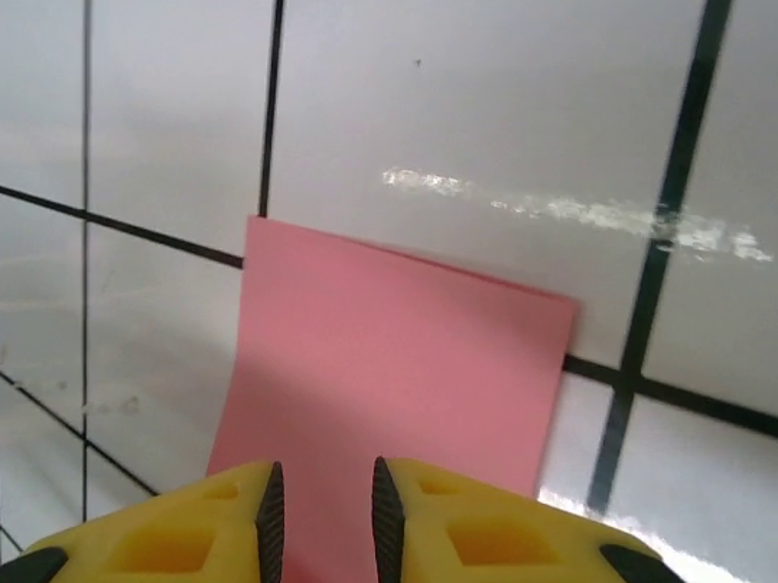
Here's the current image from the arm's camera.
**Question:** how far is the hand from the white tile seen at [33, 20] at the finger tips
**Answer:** About 23.6 centimetres.

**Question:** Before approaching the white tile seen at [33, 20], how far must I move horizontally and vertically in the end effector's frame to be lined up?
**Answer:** Left: 12.2 centimetres / up: 6.3 centimetres.

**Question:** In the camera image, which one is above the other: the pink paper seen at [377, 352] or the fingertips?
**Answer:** The pink paper seen at [377, 352].

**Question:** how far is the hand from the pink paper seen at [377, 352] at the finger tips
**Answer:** About 5.5 centimetres.

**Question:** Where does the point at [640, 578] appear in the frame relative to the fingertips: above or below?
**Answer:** Below.

